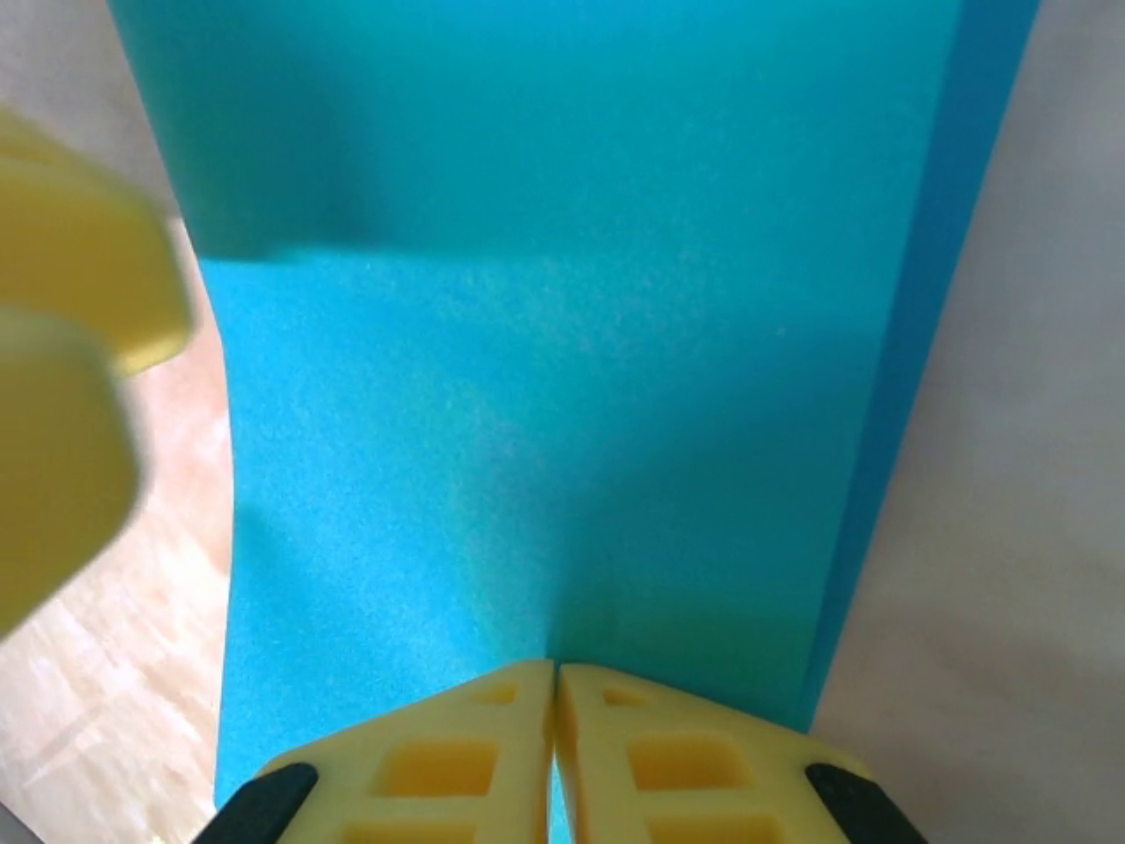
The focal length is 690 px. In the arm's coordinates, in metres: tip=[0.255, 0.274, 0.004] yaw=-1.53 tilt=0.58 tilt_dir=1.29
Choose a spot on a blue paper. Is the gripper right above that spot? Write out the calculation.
Blue paper: pixel (575, 276)
Spot straight below the gripper: (567, 690)
Error right in the image ≈ 0.002 m
Error up in the image ≈ 0.055 m
Image right, in the arm's axes = (cos(yaw), sin(yaw)) = (cos(-1.53), sin(-1.53)) = (0.041, -0.999)
Image up, in the arm's axes = (-sin(yaw), cos(yaw)) = (0.999, 0.041)
Move = error right * image right + error up * image up = 0.002 * (0.041, -0.999) + 0.055 * (0.999, 0.041) = (0.055, 0.000) m
New position = tip + move = (0.255, 0.274) + (0.055, 0.000) = (0.310, 0.274) m
Length of the move = sqrt(0.055^2 + 0.000^2) = 0.055 m
Lined up (within 0.02 m)? 0.055 >= 0.02, so no
